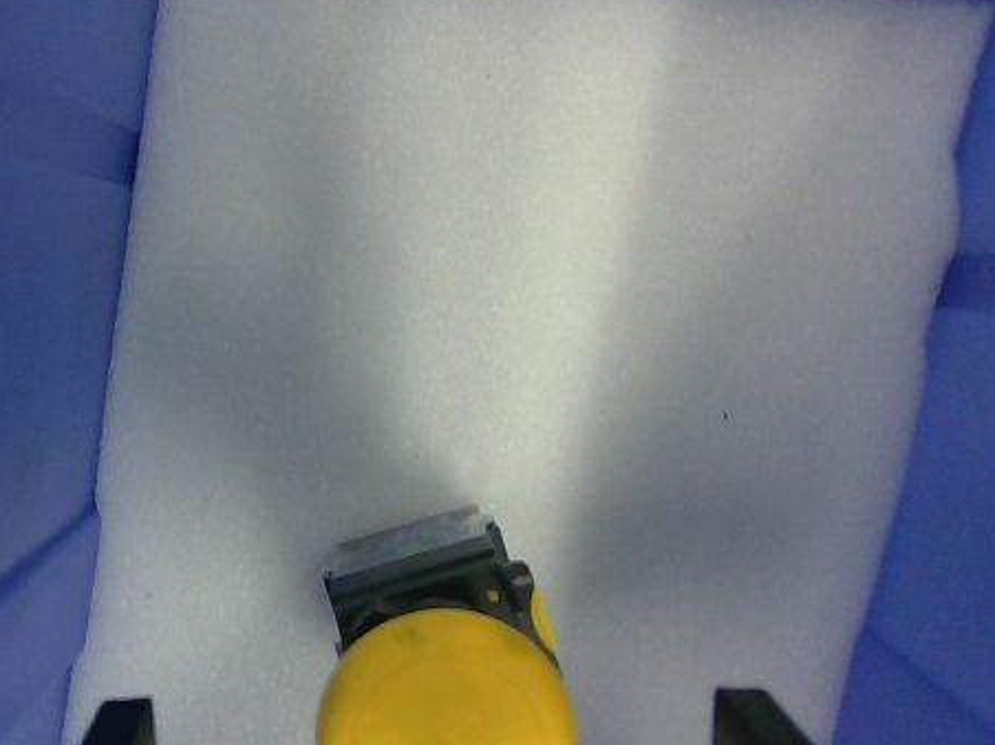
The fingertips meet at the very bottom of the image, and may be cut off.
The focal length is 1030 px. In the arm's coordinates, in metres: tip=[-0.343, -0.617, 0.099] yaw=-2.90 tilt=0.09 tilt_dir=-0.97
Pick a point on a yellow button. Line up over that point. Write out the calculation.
Yellow button: at (444, 710)
Spot straight below the gripper: (428, 726)
Offset right in the picture: about 0.003 m
Offset up in the picture: about 0.004 m
Picture right, in the arm's axes = (cos(yaw), sin(yaw)) = (cos(-2.90), sin(-2.90)) = (-0.971, -0.239)
Picture up, in the arm's axes = (-sin(yaw), cos(yaw)) = (0.239, -0.971)
Move = offset right * picture right + offset up * picture up = 0.003 * (-0.971, -0.239) + 0.004 * (0.239, -0.971) = (-0.002, -0.005) m
Goal = tip + move = (-0.343, -0.617) + (-0.002, -0.005) = (-0.345, -0.622) m
Length of the move = sqrt((-0.002)^2 + (-0.005)^2) = 0.005 m
Lined up to begin with (within 0.02 m)? 0.005 < 0.02, so yes
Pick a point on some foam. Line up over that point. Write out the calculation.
Foam: at (552, 230)
Spot straight below the gripper: (428, 726)
Offset right in the picture: about 0.029 m
Offset up in the picture: about 0.081 m
Picture right, in the arm's axes = (cos(yaw), sin(yaw)) = (cos(-2.90), sin(-2.90)) = (-0.971, -0.239)
Picture up, in the arm's axes = (-sin(yaw), cos(yaw)) = (0.239, -0.971)
Move = offset right * picture right + offset up * picture up = 0.029 * (-0.971, -0.239) + 0.081 * (0.239, -0.971) = (-0.009, -0.086) m
Goal = tip + move = (-0.343, -0.617) + (-0.009, -0.086) = (-0.352, -0.703) m
Length of the move = sqrt((-0.009)^2 + (-0.086)^2) = 0.086 m
Lined up to begin with (within 0.02 m)? 0.086 >= 0.02, so no
